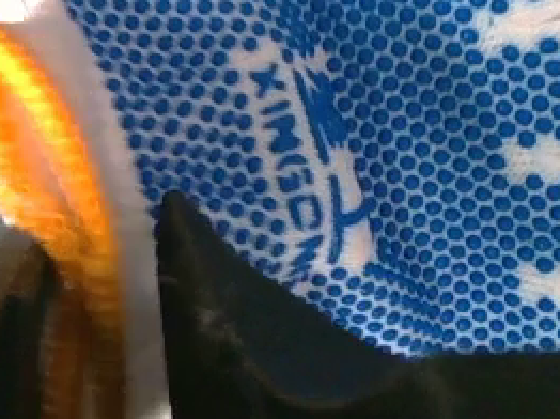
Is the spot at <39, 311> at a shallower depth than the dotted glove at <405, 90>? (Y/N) Y
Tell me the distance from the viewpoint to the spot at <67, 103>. 128 mm
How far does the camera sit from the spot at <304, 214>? 167 mm
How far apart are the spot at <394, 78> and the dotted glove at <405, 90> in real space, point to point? 3 mm
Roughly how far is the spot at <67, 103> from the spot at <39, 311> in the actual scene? 32 mm
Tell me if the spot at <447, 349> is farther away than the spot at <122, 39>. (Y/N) Y
